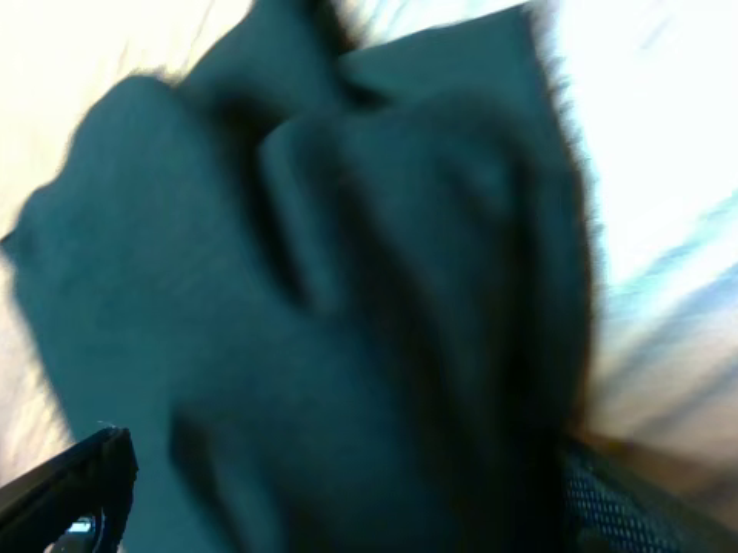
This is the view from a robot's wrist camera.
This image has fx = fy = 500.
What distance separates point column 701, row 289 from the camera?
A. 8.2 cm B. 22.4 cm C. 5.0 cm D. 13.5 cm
A. 8.2 cm
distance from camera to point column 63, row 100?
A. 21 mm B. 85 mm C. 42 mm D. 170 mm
D. 170 mm
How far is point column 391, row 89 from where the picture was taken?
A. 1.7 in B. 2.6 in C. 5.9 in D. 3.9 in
D. 3.9 in
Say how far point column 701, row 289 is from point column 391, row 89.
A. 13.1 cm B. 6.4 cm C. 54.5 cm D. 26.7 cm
B. 6.4 cm
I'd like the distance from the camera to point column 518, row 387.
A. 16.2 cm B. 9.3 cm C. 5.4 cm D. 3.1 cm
B. 9.3 cm
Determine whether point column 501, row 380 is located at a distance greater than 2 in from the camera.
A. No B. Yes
B. Yes
